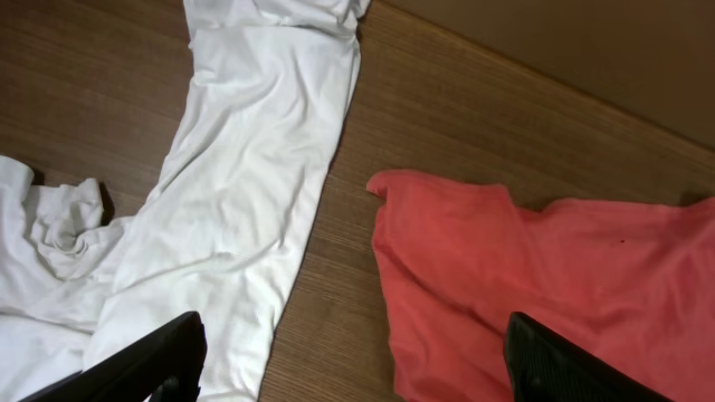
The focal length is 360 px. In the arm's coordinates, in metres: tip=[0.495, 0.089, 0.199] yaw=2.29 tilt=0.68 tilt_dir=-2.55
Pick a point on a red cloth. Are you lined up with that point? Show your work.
Red cloth: at (599, 266)
Where the gripper would land if it went straight down: (329, 296)
Gap right in the picture: about 0.244 m
Gap up in the picture: about 0.028 m
Picture right, in the arm's axes = (cos(yaw), sin(yaw)) = (cos(2.29), sin(2.29)) = (-0.659, 0.752)
Picture up, in the arm's axes = (-sin(yaw), cos(yaw)) = (-0.752, -0.659)
Move = gap right * picture right + gap up * picture up = 0.244 * (-0.659, 0.752) + 0.028 * (-0.752, -0.659) = (-0.182, 0.165) m
New position = tip + move = (0.495, 0.089) + (-0.182, 0.165) = (0.313, 0.254) m
Distance to move = sqrt((-0.182)^2 + 0.165^2) = 0.246 m
Lined up (within 0.02 m)? 0.246 >= 0.02, so no
